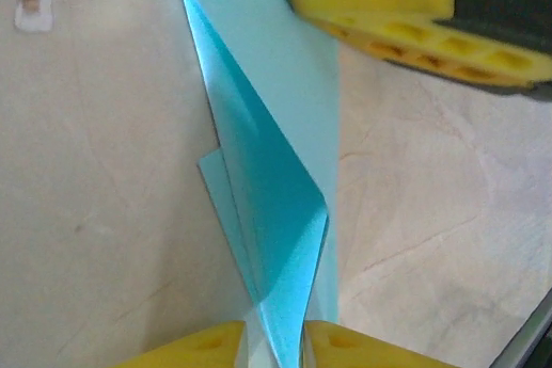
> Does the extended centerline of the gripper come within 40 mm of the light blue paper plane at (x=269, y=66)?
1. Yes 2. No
2.
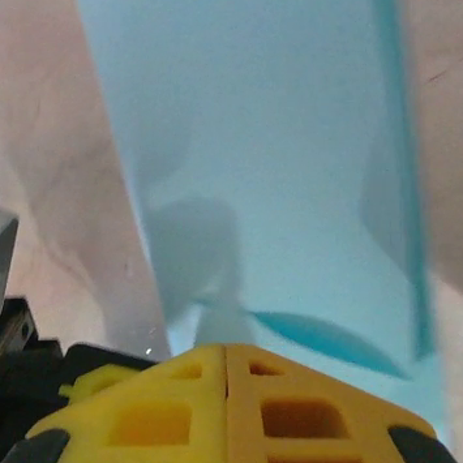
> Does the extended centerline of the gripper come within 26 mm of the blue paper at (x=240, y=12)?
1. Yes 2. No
2.
